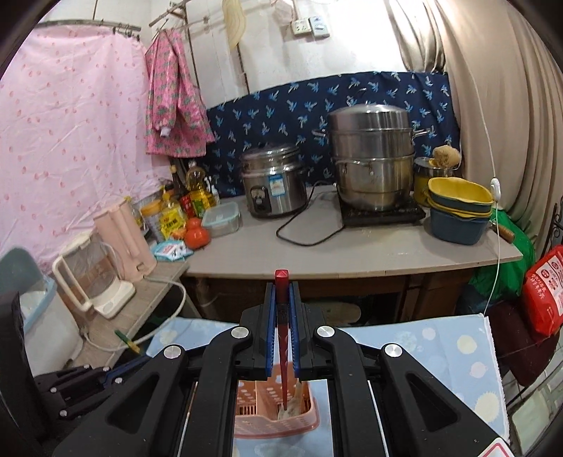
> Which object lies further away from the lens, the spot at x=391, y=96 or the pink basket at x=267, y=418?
The spot at x=391, y=96.
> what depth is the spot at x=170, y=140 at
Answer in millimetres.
873 mm.
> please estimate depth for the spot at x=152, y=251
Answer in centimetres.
69.9 cm.
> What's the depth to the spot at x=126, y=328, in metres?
0.391 m.
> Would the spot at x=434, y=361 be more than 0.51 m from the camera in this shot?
No.
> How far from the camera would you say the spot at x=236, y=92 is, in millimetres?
934 mm.
